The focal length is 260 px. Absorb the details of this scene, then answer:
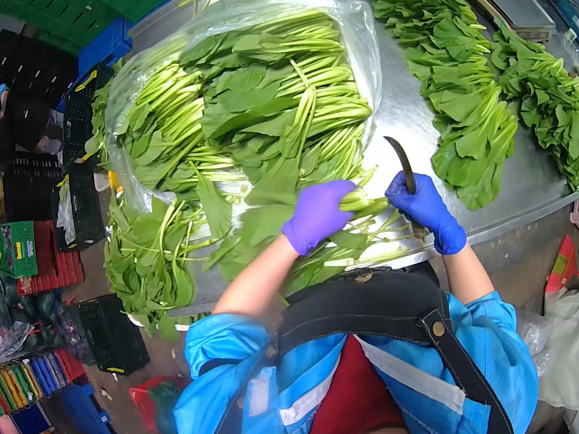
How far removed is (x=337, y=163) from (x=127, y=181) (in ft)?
1.636

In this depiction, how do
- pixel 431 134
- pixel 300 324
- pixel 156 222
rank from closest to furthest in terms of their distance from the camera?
pixel 300 324
pixel 431 134
pixel 156 222

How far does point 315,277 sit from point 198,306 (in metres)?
0.310

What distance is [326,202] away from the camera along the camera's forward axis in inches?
14.38

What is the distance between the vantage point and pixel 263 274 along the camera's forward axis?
356mm

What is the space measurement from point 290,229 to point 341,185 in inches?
4.01

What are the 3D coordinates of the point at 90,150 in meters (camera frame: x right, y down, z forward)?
(-0.970, -0.361, 0.975)

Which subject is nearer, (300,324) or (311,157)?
(300,324)

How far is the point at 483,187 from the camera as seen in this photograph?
44.9 cm

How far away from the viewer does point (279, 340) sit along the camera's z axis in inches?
10.30

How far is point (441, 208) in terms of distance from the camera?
1.117ft

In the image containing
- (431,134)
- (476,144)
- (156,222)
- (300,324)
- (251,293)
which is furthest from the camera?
(156,222)

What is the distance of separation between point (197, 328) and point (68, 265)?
86.12 inches

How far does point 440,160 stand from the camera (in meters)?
0.490

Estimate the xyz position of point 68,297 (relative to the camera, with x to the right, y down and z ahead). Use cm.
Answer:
(-236.2, 82.0, 192.6)

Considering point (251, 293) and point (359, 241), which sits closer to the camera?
point (251, 293)

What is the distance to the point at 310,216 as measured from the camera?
36.2 cm

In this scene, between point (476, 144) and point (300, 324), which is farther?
point (476, 144)

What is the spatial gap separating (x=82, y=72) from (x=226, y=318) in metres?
2.642

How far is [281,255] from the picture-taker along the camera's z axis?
1.169ft

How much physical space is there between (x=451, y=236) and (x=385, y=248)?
20.3cm

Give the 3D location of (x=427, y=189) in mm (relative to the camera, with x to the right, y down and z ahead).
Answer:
(207, -44, 346)

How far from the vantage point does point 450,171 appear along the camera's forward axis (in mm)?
479
